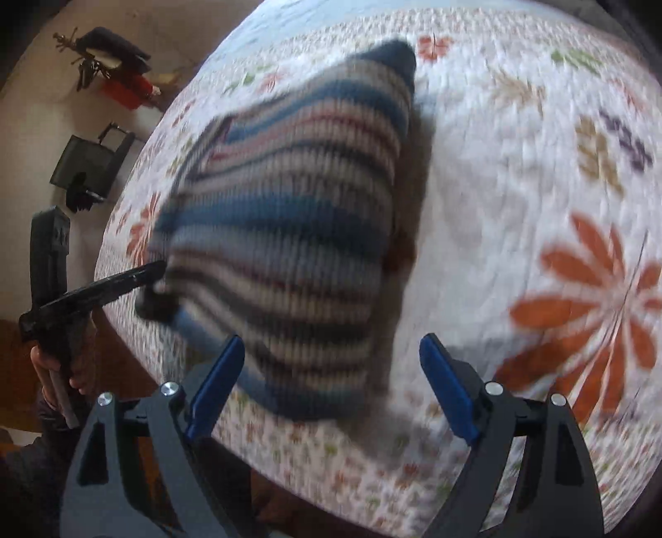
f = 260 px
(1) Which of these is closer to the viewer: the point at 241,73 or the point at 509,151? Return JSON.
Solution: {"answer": "point at 509,151"}
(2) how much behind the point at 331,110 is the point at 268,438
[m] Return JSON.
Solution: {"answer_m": 0.065}
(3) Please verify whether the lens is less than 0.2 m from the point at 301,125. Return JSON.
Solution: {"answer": true}
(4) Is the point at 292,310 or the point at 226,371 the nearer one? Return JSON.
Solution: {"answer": "point at 226,371"}
